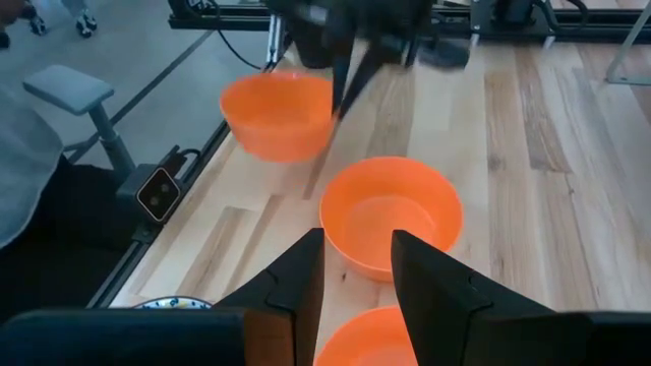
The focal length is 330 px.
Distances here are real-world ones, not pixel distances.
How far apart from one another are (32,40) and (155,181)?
346.9 cm

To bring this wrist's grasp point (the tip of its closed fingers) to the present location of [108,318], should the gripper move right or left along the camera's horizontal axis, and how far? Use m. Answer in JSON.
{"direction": "left", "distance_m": 0.034}

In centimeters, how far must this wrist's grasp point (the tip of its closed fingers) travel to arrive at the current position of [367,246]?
20.1

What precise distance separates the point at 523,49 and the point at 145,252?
58.8cm

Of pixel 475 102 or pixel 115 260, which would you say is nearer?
pixel 115 260

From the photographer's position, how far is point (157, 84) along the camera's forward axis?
2095 mm

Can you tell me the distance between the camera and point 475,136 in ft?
1.28

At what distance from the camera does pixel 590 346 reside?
0.04m

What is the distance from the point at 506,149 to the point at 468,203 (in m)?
0.10

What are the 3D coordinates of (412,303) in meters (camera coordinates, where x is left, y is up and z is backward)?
(-0.022, -0.031, -0.087)

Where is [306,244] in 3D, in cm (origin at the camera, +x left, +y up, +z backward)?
(0.6, -1.6, -9.1)

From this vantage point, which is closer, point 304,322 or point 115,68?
point 304,322

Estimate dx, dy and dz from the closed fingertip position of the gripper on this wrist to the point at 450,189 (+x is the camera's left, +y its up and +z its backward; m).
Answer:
(-0.096, 0.016, -0.177)

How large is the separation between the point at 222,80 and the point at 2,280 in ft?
5.98

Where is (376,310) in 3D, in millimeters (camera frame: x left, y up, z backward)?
(-33, -83, -221)

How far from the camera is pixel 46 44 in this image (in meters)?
2.62

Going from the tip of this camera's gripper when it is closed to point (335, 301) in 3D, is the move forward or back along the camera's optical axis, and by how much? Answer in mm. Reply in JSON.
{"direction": "forward", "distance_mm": 169}

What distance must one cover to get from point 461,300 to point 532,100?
0.46m

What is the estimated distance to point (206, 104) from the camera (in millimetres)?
1904

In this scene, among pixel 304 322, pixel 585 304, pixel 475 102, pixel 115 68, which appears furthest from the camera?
pixel 115 68

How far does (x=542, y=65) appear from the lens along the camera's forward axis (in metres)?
0.47

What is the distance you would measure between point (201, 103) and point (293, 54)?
5.025ft

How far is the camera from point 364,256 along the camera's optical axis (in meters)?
0.30

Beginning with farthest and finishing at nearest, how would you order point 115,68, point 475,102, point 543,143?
point 115,68
point 475,102
point 543,143

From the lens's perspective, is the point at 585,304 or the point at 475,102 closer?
the point at 585,304

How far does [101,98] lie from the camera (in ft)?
2.36

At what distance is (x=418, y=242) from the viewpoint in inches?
3.69
